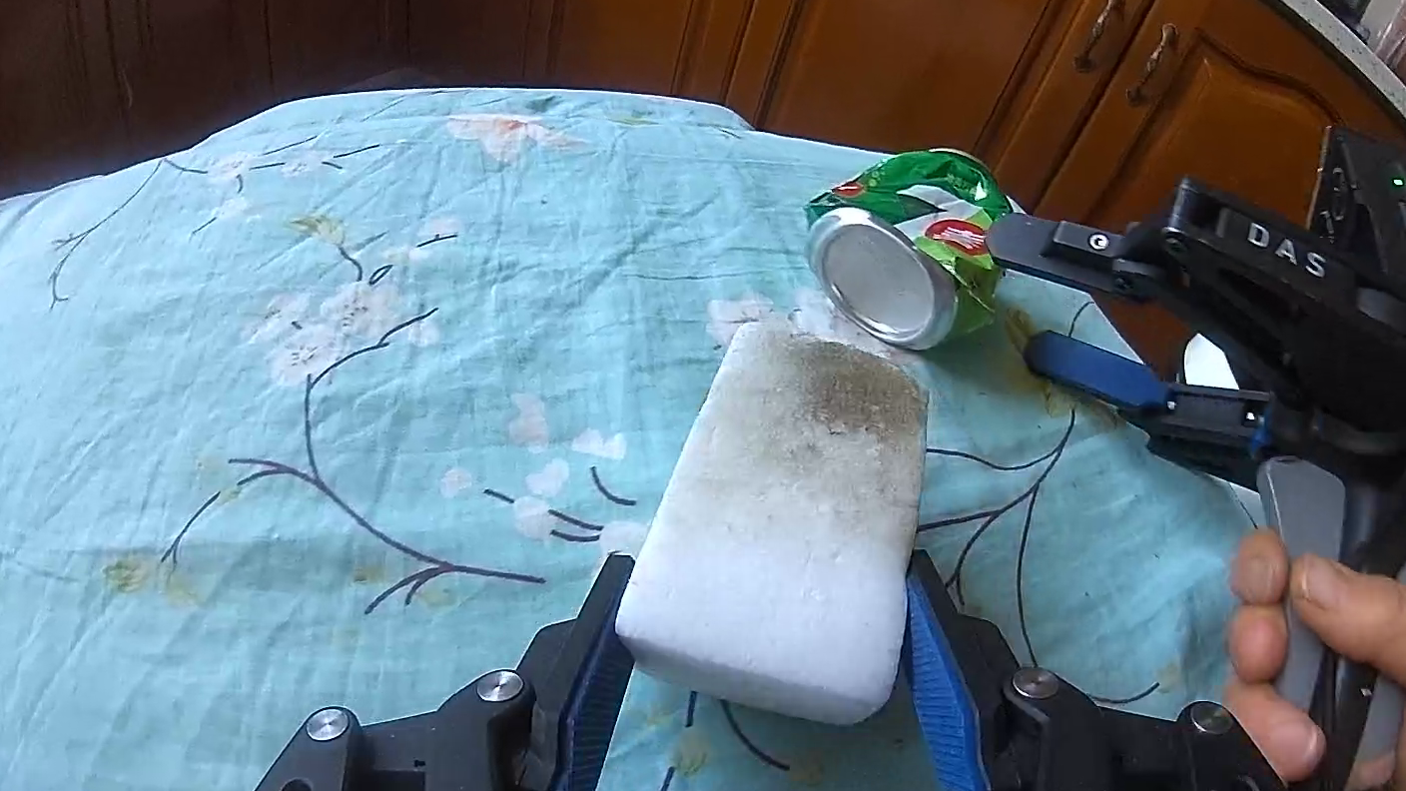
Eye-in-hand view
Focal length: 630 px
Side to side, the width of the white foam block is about five centimetres.
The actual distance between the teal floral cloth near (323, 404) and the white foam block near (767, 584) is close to eleven centimetres.
